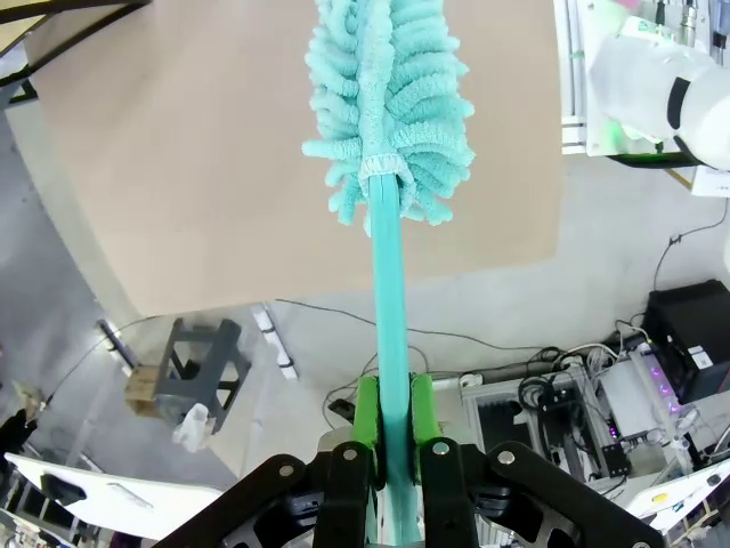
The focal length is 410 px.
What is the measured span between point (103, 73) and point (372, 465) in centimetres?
48.1

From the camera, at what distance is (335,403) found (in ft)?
6.78

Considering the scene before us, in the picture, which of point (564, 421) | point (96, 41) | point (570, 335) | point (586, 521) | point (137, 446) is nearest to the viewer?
point (586, 521)

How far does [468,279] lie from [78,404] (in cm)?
276.8

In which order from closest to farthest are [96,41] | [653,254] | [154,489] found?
[96,41] → [154,489] → [653,254]

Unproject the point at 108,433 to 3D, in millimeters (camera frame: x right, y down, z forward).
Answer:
(-1920, 1115, 2472)

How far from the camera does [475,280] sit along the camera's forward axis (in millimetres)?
1592

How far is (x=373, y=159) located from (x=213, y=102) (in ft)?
1.12

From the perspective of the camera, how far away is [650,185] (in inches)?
51.35

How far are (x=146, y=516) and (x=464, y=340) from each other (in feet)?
4.92

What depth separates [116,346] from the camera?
196.5cm

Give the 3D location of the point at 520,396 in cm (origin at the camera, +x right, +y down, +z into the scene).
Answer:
(67.7, 52.1, 174.1)

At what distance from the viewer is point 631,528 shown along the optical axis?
6.6 centimetres

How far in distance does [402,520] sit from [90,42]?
1.690ft

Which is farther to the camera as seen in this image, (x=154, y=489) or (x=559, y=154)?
(x=154, y=489)

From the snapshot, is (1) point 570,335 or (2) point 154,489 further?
(1) point 570,335

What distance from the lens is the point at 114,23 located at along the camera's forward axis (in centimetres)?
32.0

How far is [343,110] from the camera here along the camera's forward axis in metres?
0.13

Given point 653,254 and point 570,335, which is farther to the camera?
point 570,335

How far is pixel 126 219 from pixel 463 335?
4.977ft

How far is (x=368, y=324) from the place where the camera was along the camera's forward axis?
1764mm

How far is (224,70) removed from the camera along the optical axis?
36.5cm

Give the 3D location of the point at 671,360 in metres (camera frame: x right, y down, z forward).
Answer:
(1.310, 0.344, 1.451)
